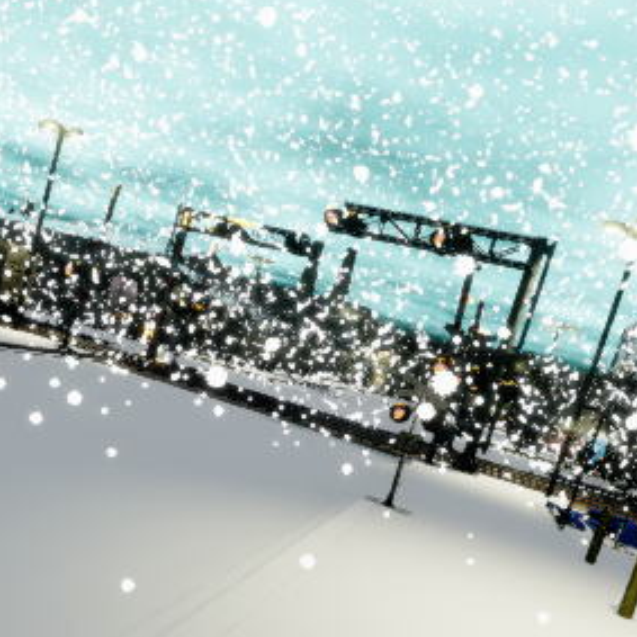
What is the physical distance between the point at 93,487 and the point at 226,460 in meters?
6.22

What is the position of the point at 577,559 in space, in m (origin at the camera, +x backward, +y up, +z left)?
(-15.95, -5.20, -5.27)

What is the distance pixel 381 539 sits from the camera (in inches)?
471

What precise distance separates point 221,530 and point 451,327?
18314 millimetres

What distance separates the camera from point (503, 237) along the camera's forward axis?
96.4ft

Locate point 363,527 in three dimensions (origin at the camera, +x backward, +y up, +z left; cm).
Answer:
(-1242, -368, -71)

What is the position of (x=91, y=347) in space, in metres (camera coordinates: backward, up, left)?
(-35.84, -1.61, 11.83)

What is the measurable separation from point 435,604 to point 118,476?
557cm

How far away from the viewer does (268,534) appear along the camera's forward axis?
11.0 metres

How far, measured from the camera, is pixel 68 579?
21.8ft

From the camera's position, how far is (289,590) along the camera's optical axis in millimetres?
7794

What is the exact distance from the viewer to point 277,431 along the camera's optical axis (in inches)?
1016

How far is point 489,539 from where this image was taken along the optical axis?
15.1m

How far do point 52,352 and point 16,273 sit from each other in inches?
341

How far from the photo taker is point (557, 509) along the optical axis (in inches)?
918

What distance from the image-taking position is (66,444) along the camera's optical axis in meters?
12.9

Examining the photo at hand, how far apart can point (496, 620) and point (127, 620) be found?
515 cm
